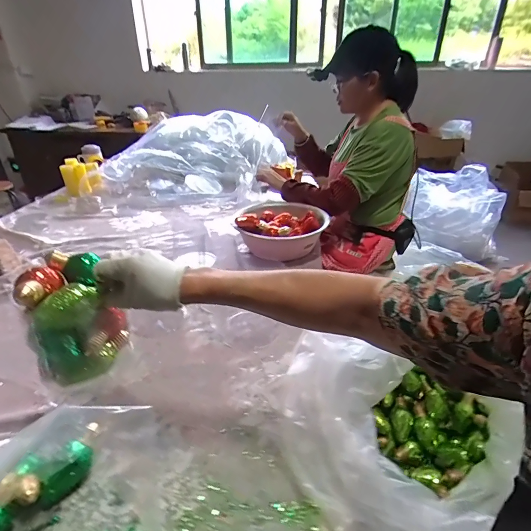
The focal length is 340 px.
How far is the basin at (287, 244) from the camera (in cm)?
103.6
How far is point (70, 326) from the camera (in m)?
0.399
